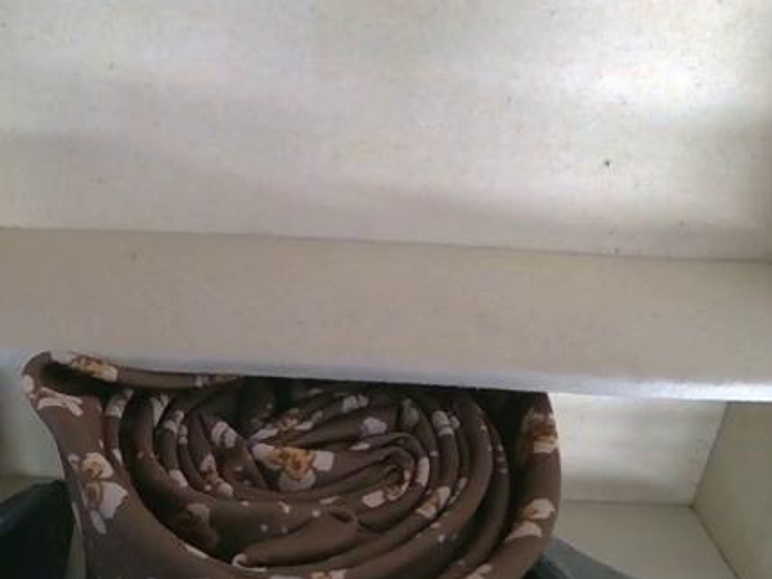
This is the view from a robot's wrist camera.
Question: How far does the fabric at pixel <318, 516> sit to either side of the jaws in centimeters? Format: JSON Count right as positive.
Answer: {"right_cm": 1.0}

